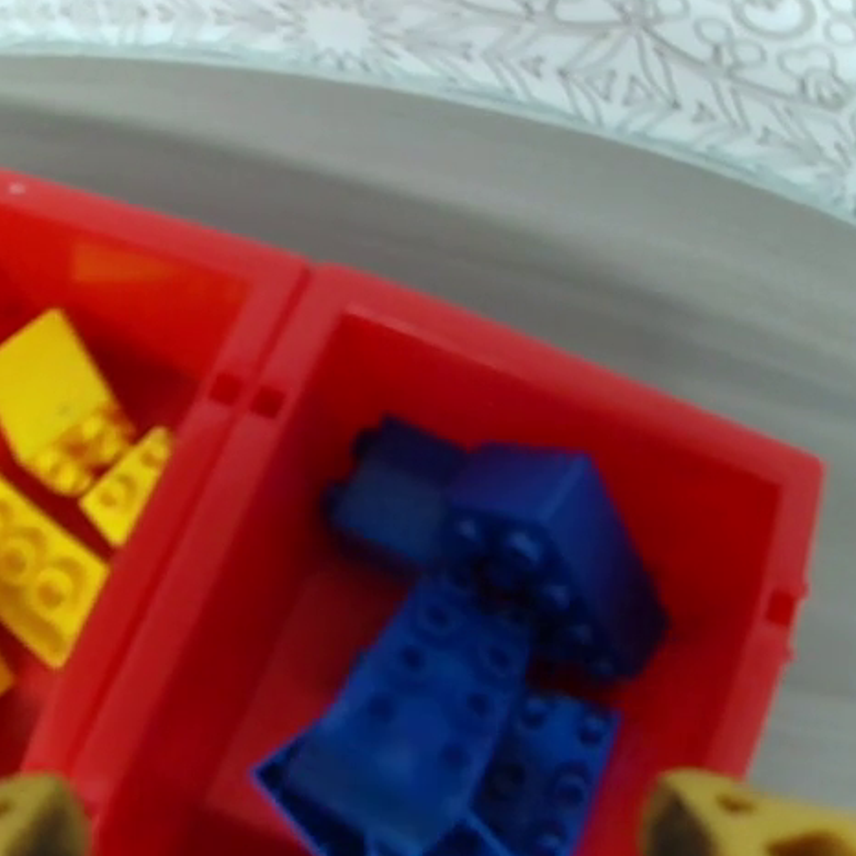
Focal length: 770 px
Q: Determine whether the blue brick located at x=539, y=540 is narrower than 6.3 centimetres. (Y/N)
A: Y
